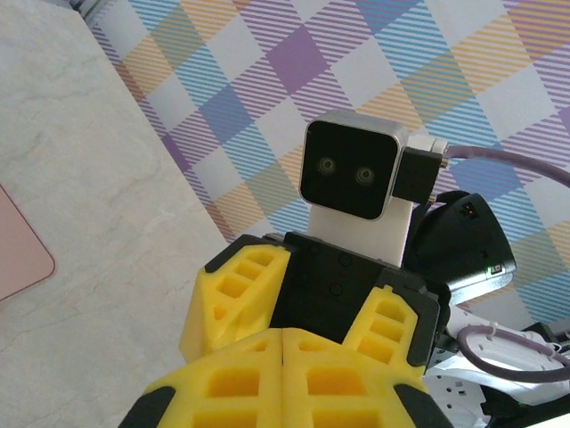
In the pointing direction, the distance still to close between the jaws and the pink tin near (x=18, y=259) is 17.6 centimeters.
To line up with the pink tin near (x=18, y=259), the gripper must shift left.
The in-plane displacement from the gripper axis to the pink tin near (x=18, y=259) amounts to 21.9 centimeters left and 8.7 centimeters down.
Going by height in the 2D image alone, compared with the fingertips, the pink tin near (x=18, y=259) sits higher.
